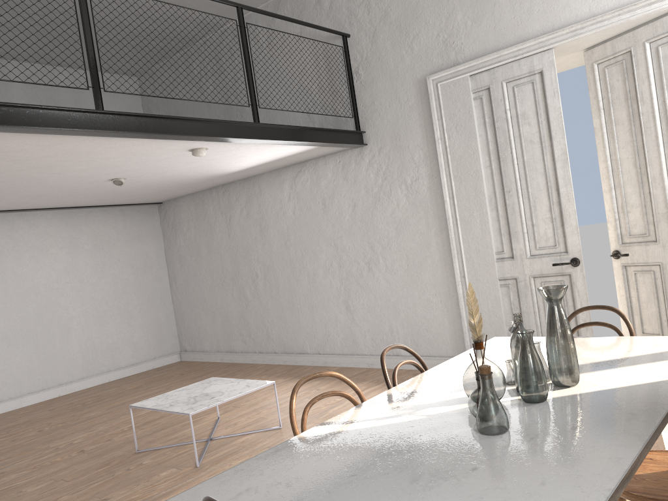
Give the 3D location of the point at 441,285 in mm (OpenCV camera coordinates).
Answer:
(1091, 302, 5844)

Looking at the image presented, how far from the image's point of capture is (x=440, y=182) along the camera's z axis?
18.8 ft

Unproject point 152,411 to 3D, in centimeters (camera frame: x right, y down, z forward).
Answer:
(-188, 162, 600)

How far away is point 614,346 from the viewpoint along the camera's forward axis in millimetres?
2725

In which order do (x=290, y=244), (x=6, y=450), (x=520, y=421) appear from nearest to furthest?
(x=520, y=421)
(x=6, y=450)
(x=290, y=244)

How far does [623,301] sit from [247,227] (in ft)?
15.0

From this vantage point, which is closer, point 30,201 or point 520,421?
point 520,421

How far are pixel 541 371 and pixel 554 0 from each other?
3.92 meters

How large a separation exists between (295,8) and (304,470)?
606 centimetres

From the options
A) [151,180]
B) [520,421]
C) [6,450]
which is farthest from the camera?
[151,180]

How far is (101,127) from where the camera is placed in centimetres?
402

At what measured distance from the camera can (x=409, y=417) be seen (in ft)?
6.99

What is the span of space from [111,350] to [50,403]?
3.81ft

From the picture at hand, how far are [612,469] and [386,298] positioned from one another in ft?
15.9

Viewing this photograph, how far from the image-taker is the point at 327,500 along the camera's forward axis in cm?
154

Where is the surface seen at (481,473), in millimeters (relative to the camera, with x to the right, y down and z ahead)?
(398, 589, 1560)

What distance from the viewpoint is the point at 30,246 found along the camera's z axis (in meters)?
7.51

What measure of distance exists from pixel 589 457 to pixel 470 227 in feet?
13.6

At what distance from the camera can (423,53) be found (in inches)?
224

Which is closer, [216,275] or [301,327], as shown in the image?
[301,327]

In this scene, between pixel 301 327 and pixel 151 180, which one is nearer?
pixel 151 180

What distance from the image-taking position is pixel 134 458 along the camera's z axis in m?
4.57

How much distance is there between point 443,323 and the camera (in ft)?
19.3
